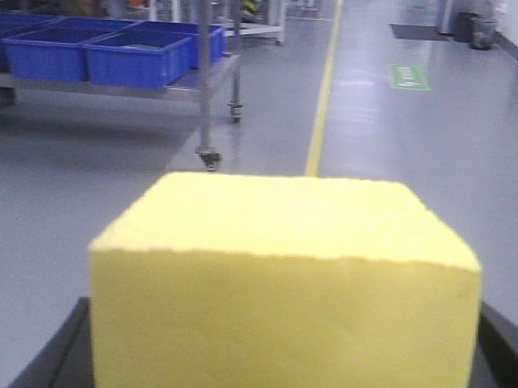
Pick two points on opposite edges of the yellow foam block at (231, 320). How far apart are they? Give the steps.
Actual size ≈ 5.3 cm
Opposite edges: (91, 320), (475, 320)
Size in the image = 475 − 91 = 384 px
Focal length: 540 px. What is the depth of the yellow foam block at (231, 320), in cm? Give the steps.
Distance from the camera = focal length × actual size / size in the image = 540 × 5.3 / 384 = 7.5 cm
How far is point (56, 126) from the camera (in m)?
2.889
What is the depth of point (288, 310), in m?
0.073
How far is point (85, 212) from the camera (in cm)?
210.0
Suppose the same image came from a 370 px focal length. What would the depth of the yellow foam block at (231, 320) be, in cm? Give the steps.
Distance from the camera = focal length × actual size / size in the image = 370 × 5.3 / 384 = 5.1 cm
